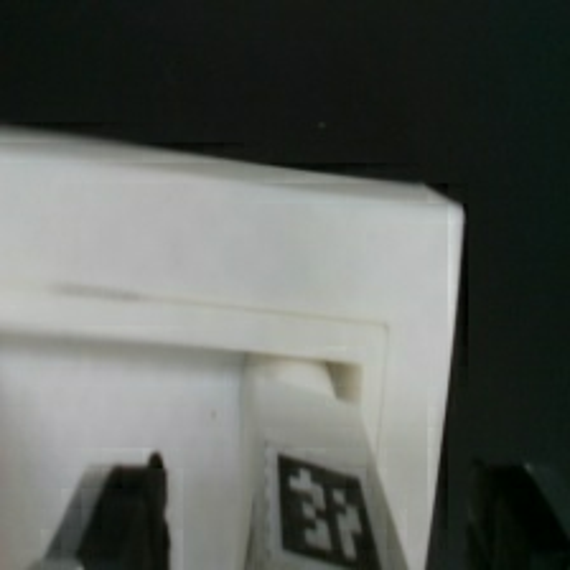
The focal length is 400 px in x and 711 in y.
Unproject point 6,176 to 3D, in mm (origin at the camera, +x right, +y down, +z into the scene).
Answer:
(-73, -15, 104)

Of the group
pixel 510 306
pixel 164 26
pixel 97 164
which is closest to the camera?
pixel 97 164

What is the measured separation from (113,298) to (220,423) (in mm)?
50

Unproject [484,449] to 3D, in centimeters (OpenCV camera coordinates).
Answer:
(7.8, 3.8, 16.2)

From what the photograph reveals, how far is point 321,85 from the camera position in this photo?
0.440 ft

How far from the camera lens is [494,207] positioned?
0.483 ft

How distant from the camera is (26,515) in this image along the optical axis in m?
0.144

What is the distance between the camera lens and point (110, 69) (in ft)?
0.415

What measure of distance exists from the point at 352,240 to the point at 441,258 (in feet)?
0.089

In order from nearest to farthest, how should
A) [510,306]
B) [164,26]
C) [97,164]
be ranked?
[97,164], [164,26], [510,306]

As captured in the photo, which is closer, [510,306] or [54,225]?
[54,225]

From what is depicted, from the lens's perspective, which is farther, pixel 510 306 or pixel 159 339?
pixel 510 306

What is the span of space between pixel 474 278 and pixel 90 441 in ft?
0.470

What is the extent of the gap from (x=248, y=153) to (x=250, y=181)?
1.02 inches

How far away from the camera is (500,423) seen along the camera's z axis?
161 millimetres

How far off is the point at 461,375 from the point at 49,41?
6.16 inches

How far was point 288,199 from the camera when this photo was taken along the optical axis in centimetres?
11.1

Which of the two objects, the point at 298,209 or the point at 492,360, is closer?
the point at 298,209

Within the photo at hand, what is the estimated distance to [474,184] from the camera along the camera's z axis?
0.145 meters

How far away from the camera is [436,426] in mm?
126

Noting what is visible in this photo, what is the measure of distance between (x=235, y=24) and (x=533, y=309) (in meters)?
0.125

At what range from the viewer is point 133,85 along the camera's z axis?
0.128 m

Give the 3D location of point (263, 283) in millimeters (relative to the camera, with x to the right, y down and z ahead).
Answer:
(-7, 1, 114)
